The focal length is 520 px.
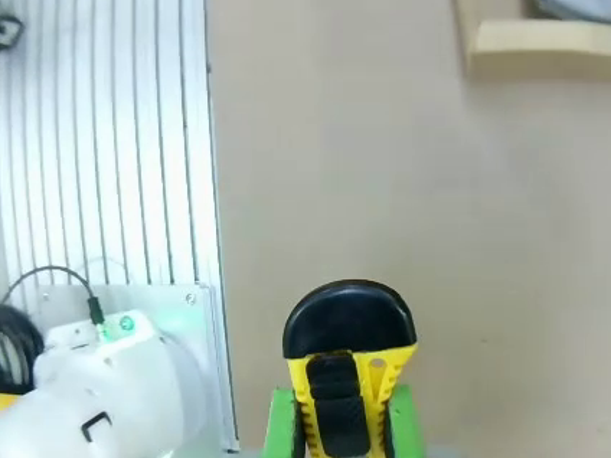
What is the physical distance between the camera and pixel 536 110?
0.292 m

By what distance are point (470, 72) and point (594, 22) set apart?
9.8 centimetres

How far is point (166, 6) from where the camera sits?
512mm

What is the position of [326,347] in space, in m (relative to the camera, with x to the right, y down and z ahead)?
(0.005, 0.030, 0.131)

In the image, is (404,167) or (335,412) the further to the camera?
(404,167)

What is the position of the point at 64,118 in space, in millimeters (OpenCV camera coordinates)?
(-286, -135, 566)

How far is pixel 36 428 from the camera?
0.353 metres

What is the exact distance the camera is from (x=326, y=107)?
333 millimetres

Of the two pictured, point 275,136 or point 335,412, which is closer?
point 335,412

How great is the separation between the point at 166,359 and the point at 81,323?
0.128m

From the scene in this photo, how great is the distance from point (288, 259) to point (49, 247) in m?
0.389

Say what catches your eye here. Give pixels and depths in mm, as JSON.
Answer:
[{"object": "yellow-and-black utility knife", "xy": [342, 393], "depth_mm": 131}]

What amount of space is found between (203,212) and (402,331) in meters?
0.414

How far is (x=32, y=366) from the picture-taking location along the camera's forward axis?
1.978ft

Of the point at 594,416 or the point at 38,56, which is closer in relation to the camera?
the point at 594,416

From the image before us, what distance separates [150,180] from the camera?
0.535m

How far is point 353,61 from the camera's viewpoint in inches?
12.79

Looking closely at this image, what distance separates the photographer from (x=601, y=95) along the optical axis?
0.913 feet
